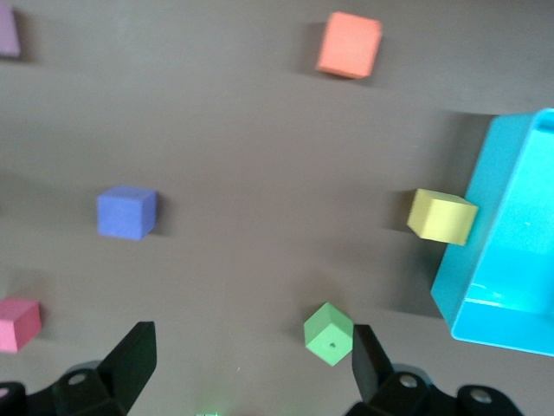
How far off is the green cube at (329, 332) from whoever took this picture (cm)? Answer in a sentence.
=> The z-distance from the camera to the green cube at (329, 332) is 52.4 centimetres.
Tell me the distance from the viewpoint to the yellow cube at (442, 217). Measure in cm. Answer in a sentence.
=> Relative to the camera, the yellow cube at (442, 217) sits at a depth of 46.2 centimetres.
Is the camera more than 30 centimetres away from the spot at (50, 72)? Reply YES or NO.
=> YES
Between the yellow cube at (442, 217) and the green cube at (329, 332), how far is it (cm)? Answer in a sentence.
=> The green cube at (329, 332) and the yellow cube at (442, 217) sit about 24.3 centimetres from each other.
